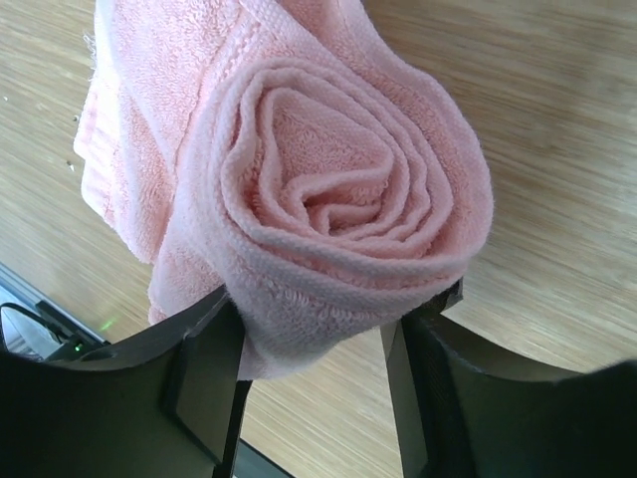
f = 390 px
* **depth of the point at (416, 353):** 9.5 cm
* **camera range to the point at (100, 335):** 46.5 cm
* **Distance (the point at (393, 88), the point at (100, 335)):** 48.6 cm
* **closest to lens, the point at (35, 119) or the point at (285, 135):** The point at (285, 135)
